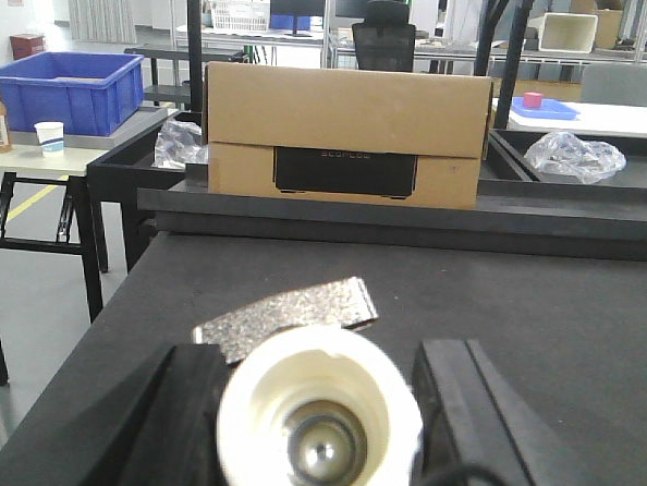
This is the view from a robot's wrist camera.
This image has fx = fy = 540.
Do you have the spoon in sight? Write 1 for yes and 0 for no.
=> 0
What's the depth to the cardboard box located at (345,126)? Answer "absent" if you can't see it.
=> 0.870 meters
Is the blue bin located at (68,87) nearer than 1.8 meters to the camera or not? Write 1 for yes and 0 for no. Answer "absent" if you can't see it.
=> 1
